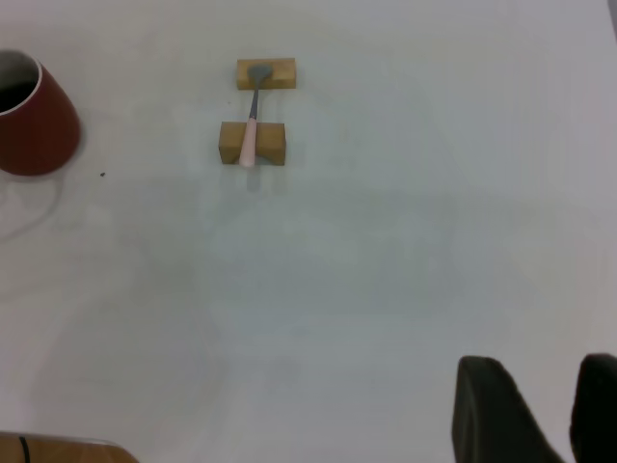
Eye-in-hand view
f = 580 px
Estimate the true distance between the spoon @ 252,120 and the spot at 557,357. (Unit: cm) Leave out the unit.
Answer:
33.6
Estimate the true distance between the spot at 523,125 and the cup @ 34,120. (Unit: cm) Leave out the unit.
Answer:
46.3
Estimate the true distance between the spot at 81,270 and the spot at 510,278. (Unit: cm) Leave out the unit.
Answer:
37.1
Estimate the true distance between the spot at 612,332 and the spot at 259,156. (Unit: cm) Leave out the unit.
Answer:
34.6
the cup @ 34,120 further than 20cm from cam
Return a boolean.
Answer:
True
